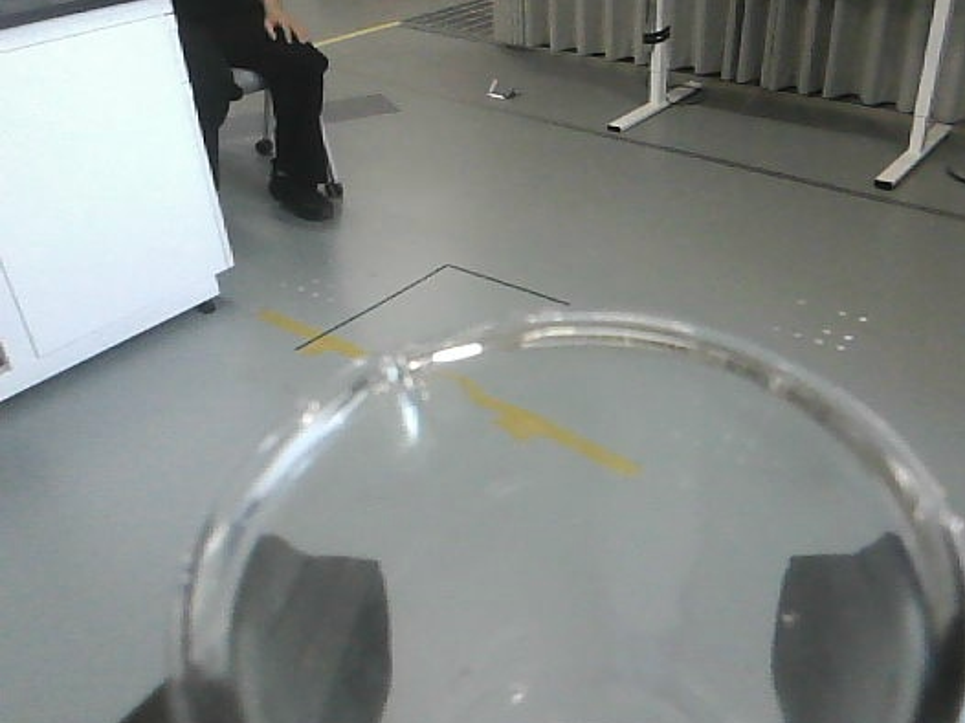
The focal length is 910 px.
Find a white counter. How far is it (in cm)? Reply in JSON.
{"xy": [92, 188], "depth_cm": 198.4}
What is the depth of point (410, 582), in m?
0.198
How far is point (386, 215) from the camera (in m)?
2.841
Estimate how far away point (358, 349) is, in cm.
217.7
